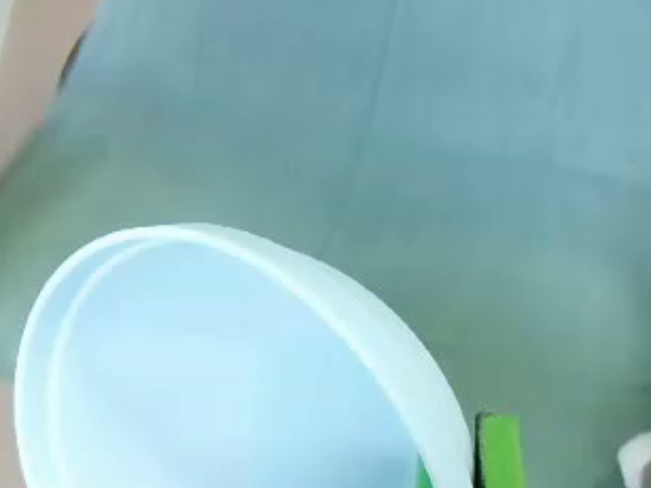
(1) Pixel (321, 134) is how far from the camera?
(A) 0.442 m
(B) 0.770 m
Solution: A
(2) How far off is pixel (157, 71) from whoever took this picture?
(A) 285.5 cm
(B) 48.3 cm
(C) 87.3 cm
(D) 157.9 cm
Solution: B
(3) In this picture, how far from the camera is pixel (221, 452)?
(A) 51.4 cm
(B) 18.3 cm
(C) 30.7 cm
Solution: B
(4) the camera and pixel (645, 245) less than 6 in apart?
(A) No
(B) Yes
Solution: A
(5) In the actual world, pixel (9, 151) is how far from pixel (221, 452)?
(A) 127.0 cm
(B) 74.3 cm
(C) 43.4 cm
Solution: C
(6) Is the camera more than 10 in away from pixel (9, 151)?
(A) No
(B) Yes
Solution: B
